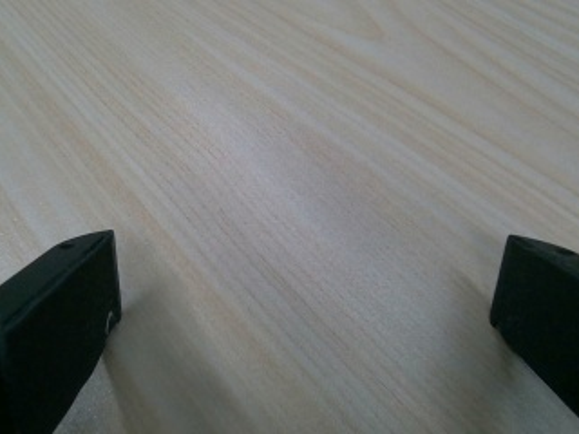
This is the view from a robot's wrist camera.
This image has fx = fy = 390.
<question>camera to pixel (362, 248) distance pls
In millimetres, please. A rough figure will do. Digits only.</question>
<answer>107</answer>
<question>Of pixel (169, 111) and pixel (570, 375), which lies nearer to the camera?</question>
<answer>pixel (570, 375)</answer>
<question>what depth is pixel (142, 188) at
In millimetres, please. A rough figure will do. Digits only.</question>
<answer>113</answer>
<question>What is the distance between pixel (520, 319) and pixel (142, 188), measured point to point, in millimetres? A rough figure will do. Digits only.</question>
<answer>99</answer>
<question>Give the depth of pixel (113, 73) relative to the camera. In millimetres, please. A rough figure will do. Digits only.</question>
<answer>133</answer>
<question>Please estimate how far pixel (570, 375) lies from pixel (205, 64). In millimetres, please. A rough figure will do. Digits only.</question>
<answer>131</answer>
